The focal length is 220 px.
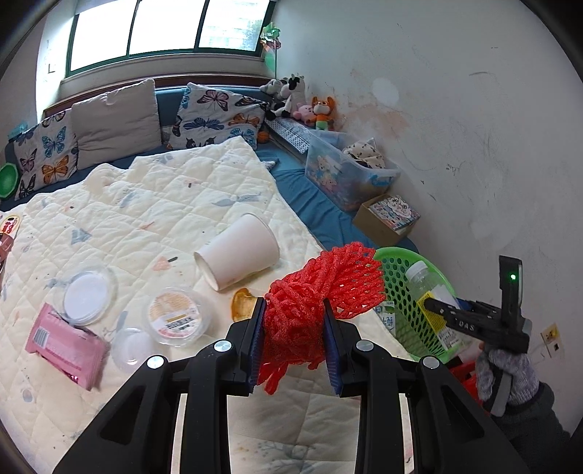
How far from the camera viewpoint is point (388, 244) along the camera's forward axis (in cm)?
86.4

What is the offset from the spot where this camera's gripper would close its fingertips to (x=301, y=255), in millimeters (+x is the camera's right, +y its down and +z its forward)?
(16, -24, 202)

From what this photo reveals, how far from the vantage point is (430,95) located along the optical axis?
2.276 feet

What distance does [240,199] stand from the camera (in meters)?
0.394

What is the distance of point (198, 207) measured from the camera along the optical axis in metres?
0.355

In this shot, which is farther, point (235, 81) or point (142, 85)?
point (235, 81)

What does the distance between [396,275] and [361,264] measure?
16.42 inches

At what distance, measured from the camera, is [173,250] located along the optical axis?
283 millimetres

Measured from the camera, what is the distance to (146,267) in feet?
0.828

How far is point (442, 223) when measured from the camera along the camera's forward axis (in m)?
0.851

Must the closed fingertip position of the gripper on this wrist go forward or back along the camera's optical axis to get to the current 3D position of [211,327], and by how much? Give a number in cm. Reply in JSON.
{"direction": "forward", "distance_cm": 9.6}

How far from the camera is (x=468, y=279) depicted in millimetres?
776

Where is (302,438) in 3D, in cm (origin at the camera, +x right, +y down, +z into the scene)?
(1.2, 18.7, 16.2)

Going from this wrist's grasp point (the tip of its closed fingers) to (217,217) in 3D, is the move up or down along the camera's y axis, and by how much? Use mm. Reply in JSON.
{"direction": "up", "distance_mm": 84}

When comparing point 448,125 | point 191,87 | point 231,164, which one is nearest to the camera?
point 231,164

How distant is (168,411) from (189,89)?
1.602 m

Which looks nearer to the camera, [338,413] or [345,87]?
[338,413]

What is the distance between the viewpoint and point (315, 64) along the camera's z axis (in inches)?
47.04

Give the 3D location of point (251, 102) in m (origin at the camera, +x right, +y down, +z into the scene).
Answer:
(-0.271, -1.002, 1.295)

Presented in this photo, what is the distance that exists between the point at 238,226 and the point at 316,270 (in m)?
0.152

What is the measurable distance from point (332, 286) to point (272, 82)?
5.749ft

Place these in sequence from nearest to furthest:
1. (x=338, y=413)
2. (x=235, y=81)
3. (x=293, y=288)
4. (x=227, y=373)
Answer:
(x=227, y=373), (x=293, y=288), (x=338, y=413), (x=235, y=81)

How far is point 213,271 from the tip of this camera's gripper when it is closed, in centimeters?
12.3

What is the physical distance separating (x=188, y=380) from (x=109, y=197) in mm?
427

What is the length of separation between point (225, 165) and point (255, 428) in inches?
18.61

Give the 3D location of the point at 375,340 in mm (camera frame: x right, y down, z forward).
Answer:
(110, 119, 258)

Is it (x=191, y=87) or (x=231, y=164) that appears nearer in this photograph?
(x=231, y=164)
